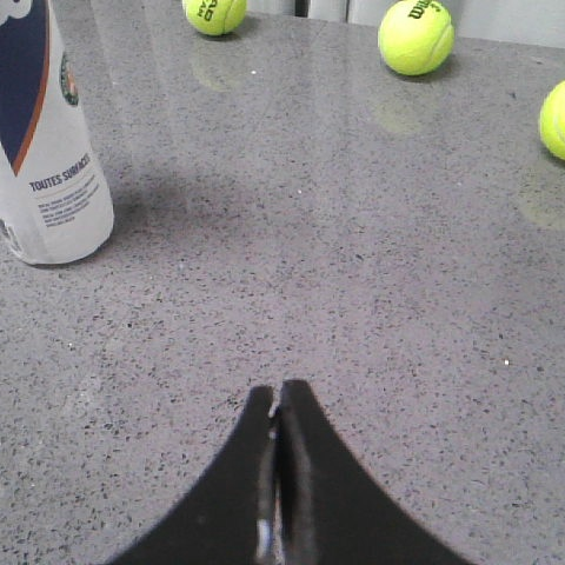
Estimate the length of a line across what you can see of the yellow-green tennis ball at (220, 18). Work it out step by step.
True span: about 5.8 cm
Edge pixels: (187, 18), (244, 18)
Span in the image = 244 - 187 = 57 px
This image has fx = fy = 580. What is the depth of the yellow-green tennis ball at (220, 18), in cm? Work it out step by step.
Distance from the camera = focal length * true span / span in the image = 580 * 5.8 / 57 = 59.0 cm
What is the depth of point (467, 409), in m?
0.301
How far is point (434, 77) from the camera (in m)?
0.550
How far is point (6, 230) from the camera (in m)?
0.357
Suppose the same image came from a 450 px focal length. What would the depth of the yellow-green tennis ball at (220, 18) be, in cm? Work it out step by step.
Distance from the camera = focal length * true span / span in the image = 450 * 5.8 / 57 = 45.8 cm
